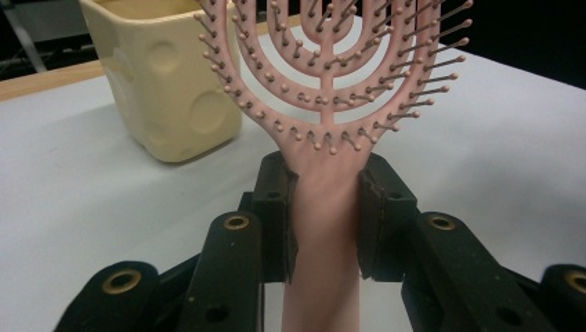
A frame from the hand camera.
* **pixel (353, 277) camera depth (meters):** 0.10
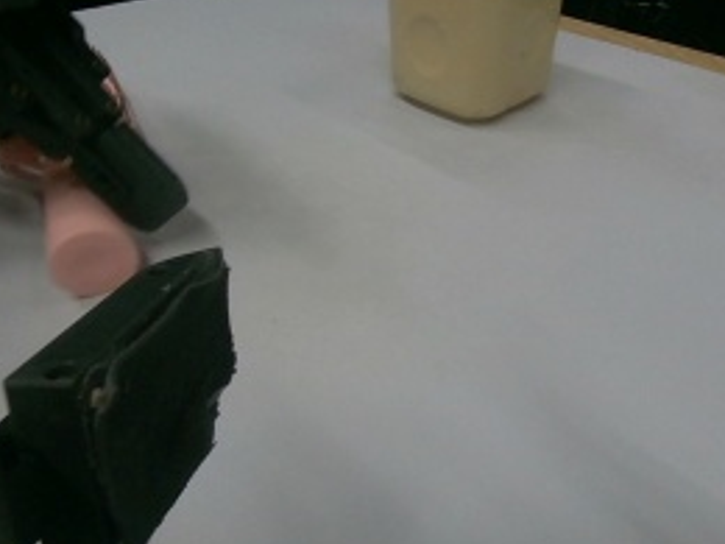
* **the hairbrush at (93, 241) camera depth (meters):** 0.24
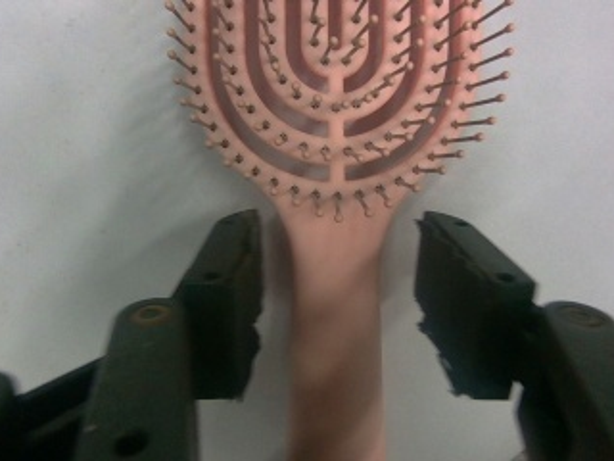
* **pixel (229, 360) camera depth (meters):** 0.07
